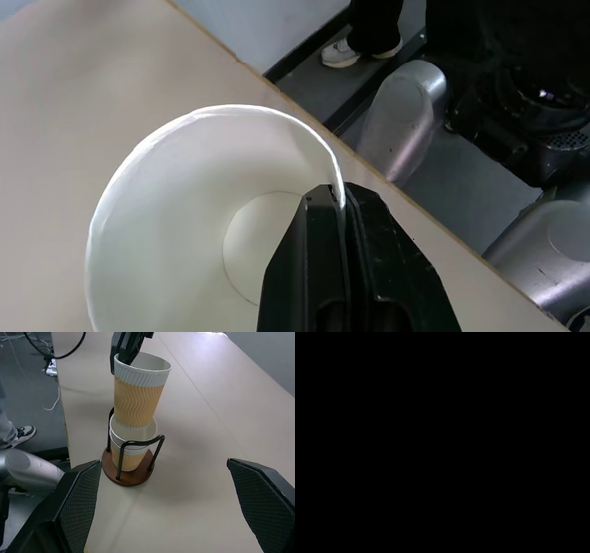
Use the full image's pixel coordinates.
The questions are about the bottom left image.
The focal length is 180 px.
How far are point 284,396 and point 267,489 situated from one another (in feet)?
2.63

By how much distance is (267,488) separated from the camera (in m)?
0.07

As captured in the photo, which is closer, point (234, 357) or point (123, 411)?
point (123, 411)

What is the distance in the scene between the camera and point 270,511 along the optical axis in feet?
0.23

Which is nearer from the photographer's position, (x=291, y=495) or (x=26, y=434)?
(x=291, y=495)

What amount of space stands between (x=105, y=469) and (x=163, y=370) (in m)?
0.22

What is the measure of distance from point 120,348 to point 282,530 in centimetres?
21.7

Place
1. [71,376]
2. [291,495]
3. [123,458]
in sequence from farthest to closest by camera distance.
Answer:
[71,376] → [123,458] → [291,495]

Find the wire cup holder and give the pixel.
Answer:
[127, 472]

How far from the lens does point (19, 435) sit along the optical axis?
1.08m

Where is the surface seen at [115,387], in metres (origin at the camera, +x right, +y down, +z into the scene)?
(-0.036, -0.066, 0.216)

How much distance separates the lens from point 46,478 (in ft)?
1.52

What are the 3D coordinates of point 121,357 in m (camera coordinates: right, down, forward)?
(-0.028, -0.100, 0.209)

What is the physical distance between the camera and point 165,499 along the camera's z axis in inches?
13.25

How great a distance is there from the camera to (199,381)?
597mm

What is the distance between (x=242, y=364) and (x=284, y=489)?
864 mm

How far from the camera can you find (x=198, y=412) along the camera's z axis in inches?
19.87

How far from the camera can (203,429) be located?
47.1 centimetres
